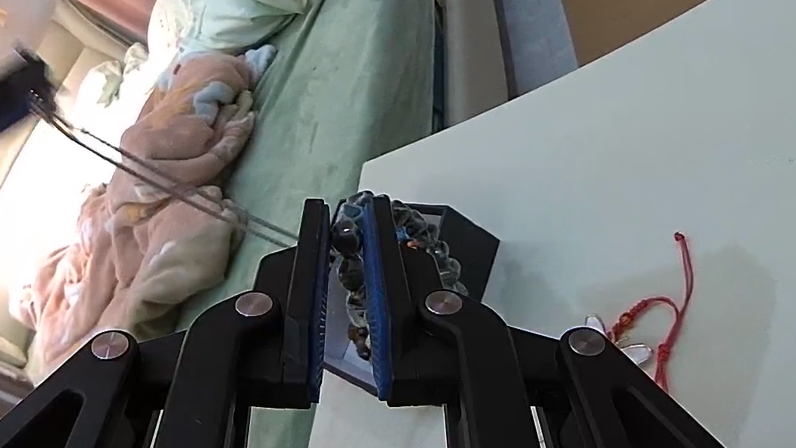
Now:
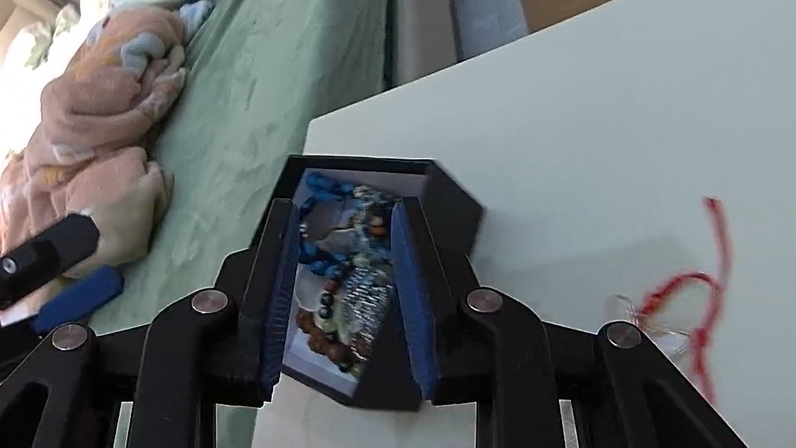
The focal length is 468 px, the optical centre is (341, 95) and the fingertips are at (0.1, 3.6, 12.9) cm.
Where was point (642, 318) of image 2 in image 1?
[616, 334]
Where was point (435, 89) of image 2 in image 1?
[473, 133]
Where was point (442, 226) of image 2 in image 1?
[460, 259]
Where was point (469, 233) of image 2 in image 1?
[486, 264]
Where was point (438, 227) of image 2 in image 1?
[452, 255]
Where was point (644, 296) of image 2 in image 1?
[618, 316]
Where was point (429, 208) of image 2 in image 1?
[447, 246]
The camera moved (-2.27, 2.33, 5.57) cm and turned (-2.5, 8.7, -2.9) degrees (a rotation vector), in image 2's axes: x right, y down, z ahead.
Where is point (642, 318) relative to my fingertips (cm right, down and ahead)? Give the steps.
In image 1: (616, 334)
Lens distortion: large, but it mostly cancels out here
With the camera's turn undone = (616, 334) rotated by (2.5, -8.7, 2.9) degrees = (513, 304)
Shift in x = 513 − 642 = -129 px
Pixels from centre = 513 − 341 = 172 px
Depth = (focal length × move right − pixels from centre × move ahead) / shift = (468 × (-2.27) − 172 × 5.57) / (-129) = (-1062.36 − 958.04) / (-129) = -2020.4 / (-129) = 15.7 cm
Right of the camera ≈ 13.3 cm
Down from the camera ≈ 9.8 cm
Offset = (right, down, depth) − fingertips = (13.3, 9.8, 15.7) − (0.1, 3.6, 12.9) = (13.2, 6.2, 2.8) cm
Between the fingers? no
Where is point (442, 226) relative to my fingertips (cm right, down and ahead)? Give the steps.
In image 1: (460, 259)
Lens distortion: small
With the camera's turn undone = (460, 259) rotated by (2.5, -8.7, 2.9) degrees = (378, 236)
Shift in x = 378 − 442 = -64 px
Pixels from centre = 378 − 341 = 37 px
Depth = (focal length × move right − pixels from centre × move ahead) / shift = (468 × (-2.27) − 37 × 5.57) / (-64) = (-1062.36 − 206.09) / (-64) = -1268.45 / (-64) = 19.8 cm
Right of the camera ≈ 4.5 cm
Down from the camera ≈ 5.8 cm
Offset = (right, down, depth) − fingertips = (4.5, 5.8, 19.8) − (0.1, 3.6, 12.9) = (4.4, 2.2, 6.9) cm
Between the fingers? no
